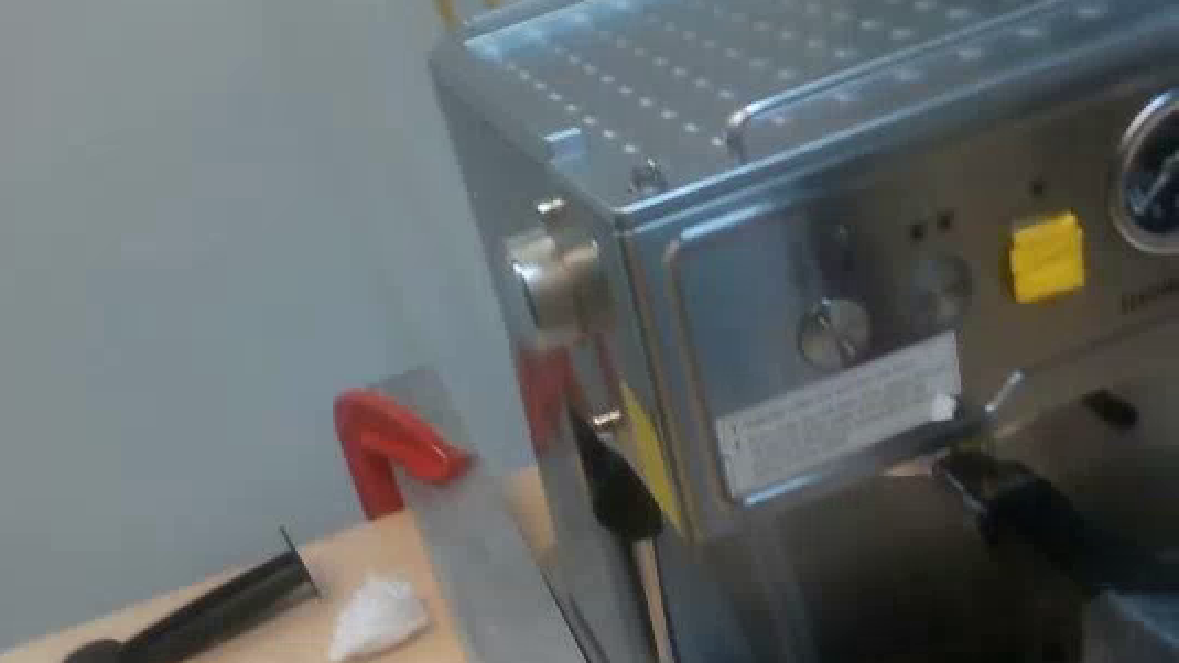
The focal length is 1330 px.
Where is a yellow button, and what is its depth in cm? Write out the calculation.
Pixel: (1047, 256)
Edge pixels: (1043, 216), (1050, 297)
Size in the image = sqrt((1050 - 1043)^2 + (297 - 216)^2) = 81 px
Actual size ≈ 2.2 cm
Depth = focal length * actual size / size in the image = 1330 * 2.2 / 81 = 36.1 cm
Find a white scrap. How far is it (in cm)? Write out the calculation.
Pixel: (375, 617)
Edge pixels: (331, 637), (418, 593)
Size in the image = sqrt((418 - 331)^2 + (637 - 593)^2) = 97 px
Actual size ≈ 5.3 cm
Depth = focal length * actual size / size in the image = 1330 * 5.3 / 97 = 72.7 cm
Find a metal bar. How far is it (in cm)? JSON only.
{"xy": [485, 595], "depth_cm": 67.5}
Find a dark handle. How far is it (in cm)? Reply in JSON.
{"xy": [1030, 507], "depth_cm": 38.4}
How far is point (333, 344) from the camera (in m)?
1.18
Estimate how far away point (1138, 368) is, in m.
0.38
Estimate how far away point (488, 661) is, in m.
0.63
